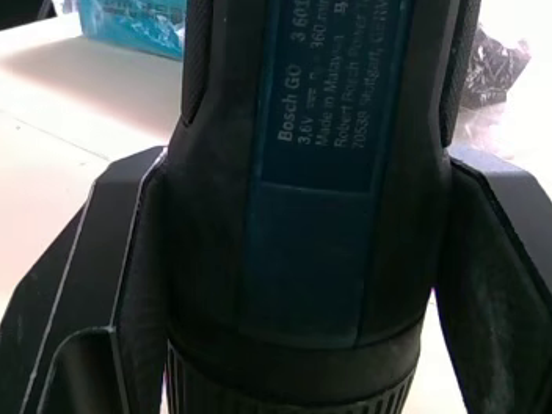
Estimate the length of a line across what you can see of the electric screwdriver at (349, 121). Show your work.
True size ≈ 3.2 cm
Edge pixels: (183, 107), (451, 131)
Size in pixels = √((451 − 183)² + (131 − 107)²) = 269 px
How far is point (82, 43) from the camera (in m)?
0.61
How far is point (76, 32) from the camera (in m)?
0.65
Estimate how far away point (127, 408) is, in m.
0.06
